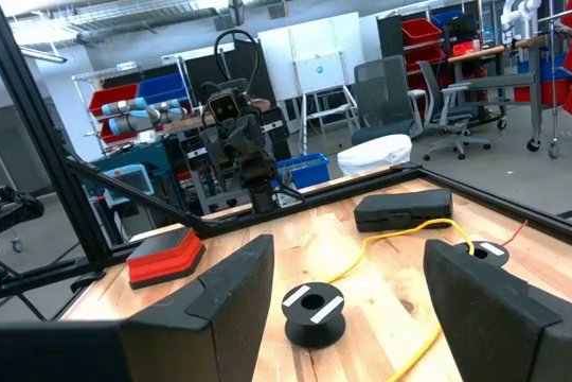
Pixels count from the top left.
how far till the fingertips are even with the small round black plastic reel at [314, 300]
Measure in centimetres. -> Measured along the approach axis, the fingertips are short of the small round black plastic reel at [314, 300] by 22 centimetres.
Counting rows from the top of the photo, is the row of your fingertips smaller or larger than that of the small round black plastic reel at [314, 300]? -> The row number is smaller for the fingertips.
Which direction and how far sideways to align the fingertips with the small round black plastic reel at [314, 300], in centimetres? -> Centering the tool tip on the small round black plastic reel at [314, 300] calls for a sideways translation of 2 centimetres left.
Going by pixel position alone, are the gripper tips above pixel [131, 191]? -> No.
